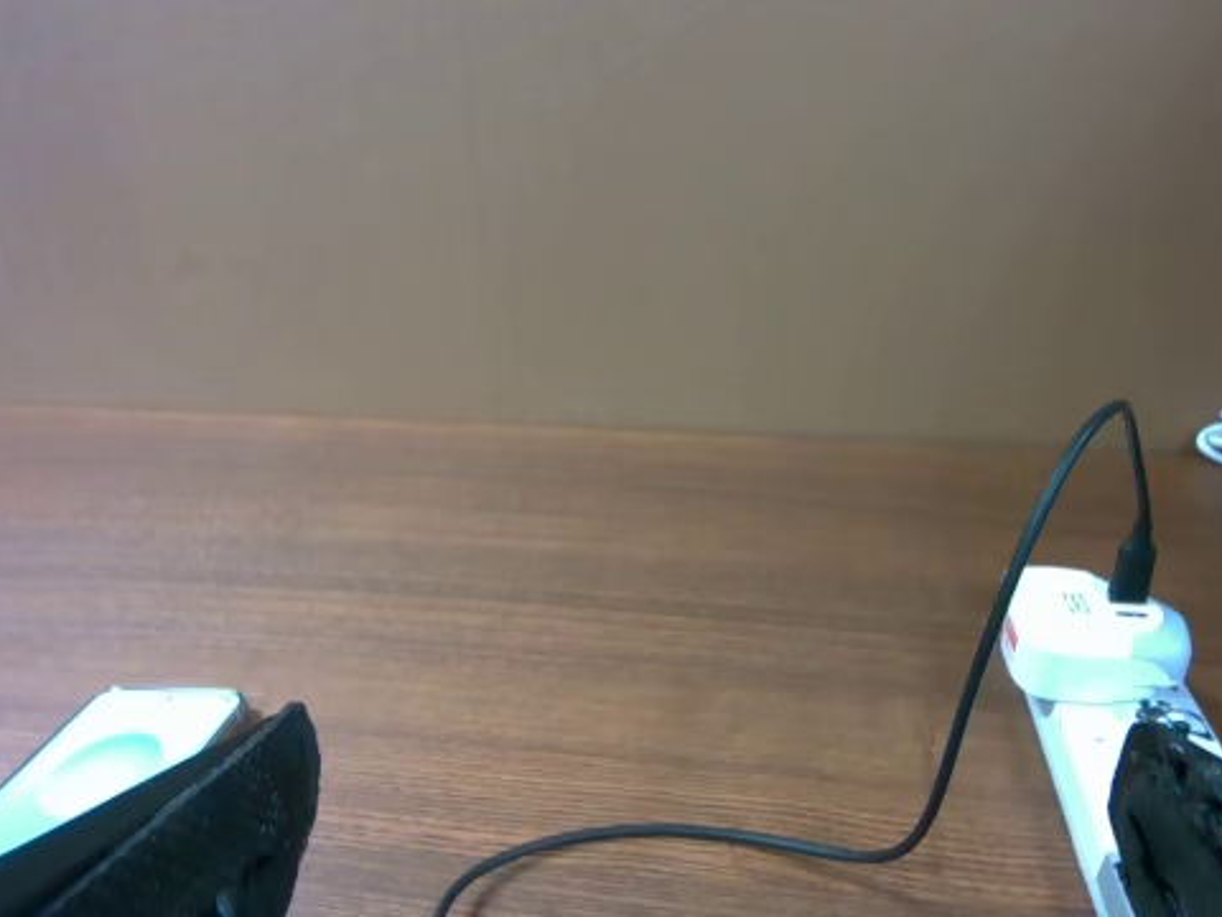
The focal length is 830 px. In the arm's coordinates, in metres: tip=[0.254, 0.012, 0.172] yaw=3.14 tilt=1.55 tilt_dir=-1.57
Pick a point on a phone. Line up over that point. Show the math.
Phone: at (146, 727)
Spot straight below the gripper: below the image
Error right in the image ~ -0.236 m
Error up in the image ~ 0.188 m
Image right, in the arm's axes = (cos(yaw), sin(yaw)) = (cos(3.14), sin(3.14)) = (-1.000, 0.002)
Image up, in the arm's axes = (-sin(yaw), cos(yaw)) = (-0.002, -1.000)
Move = error right * image right + error up * image up = -0.236 * (-1.000, 0.002) + 0.188 * (-0.002, -1.000) = (0.236, -0.188) m
New position = tip + move = (0.254, 0.012) + (0.236, -0.188) = (0.490, -0.176) m
Length of the move = sqrt(0.236**2 + (-0.188)**2) = 0.302 m
Lined up already (within 0.02 m)? 0.302 >= 0.02, so no
